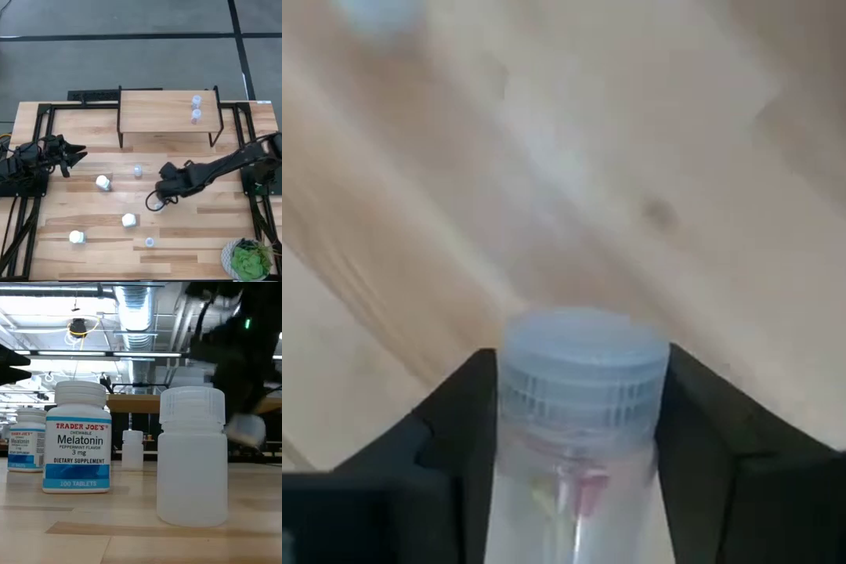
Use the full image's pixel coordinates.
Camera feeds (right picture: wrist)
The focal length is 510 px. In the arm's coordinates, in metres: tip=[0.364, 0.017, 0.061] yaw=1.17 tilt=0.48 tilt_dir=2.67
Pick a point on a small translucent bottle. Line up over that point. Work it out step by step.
Small translucent bottle: at (578, 411)
Where the gripper would land: (557, 374)
Error right in the picture ~ 0.002 m
Error up in the picture ~ -0.006 m
Picture right, in the arm's axes = (cos(yaw), sin(yaw)) = (cos(1.17), sin(1.17)) = (0.390, 0.921)
Picture up, in the arm's axes = (-sin(yaw), cos(yaw)) = (-0.921, 0.390)
Move = error right * picture right + error up * picture up = 0.002 * (0.390, 0.921) + (-0.006) * (-0.921, 0.390) = (0.006, 0.000) m
Target = tip + move = (0.364, 0.017) + (0.006, 0.000) = (0.370, 0.017) m
Distance to move = sqrt(0.006**2 + 0.000**2) = 0.006 m
Lined up before the move (within 0.02 m)? 0.006 < 0.02, so yes
